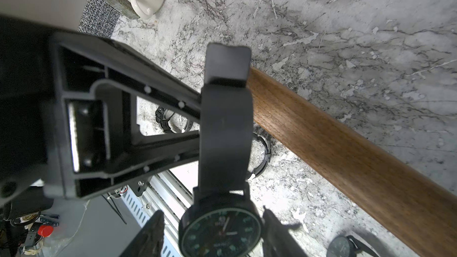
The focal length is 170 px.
Would you say the bare wooden stand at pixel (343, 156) is left or right of the gripper?
A. right
B. left
=> A.
What distance is the bare wooden stand from the camera at?
A. 241 millimeters
B. 155 millimeters
=> B.
